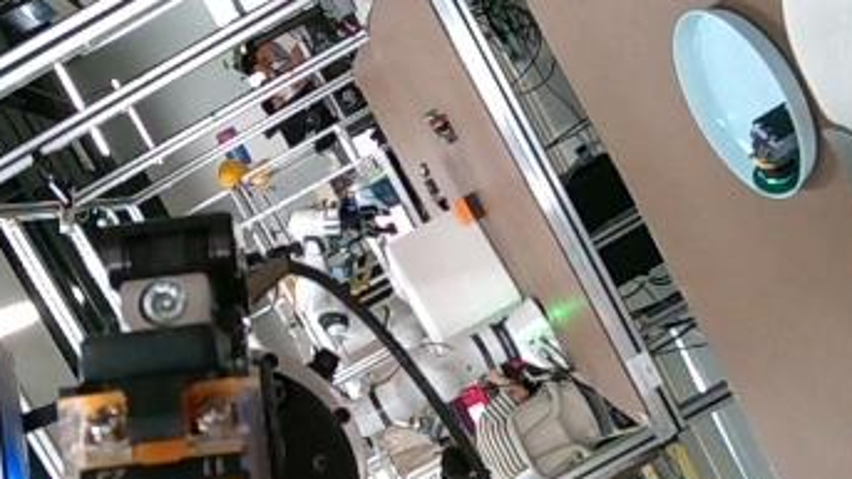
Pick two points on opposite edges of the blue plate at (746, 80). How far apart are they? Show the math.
Actual size ≈ 17.1 cm
Edge pixels: (704, 12), (794, 191)
Size in pixels = √((794 − 704)² + (191 − 12)²) = 200 px
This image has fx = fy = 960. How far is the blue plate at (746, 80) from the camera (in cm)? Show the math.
Depth = focal length × actual size ÷ size in pixels = 960 × 17.1 ÷ 200 = 82.1 cm
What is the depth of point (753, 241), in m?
1.00
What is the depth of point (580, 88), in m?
1.30
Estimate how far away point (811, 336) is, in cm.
99.2
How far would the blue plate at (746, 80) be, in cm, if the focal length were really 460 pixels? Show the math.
Depth = focal length × actual size ÷ size in pixels = 460 × 17.1 ÷ 200 = 39.3 cm
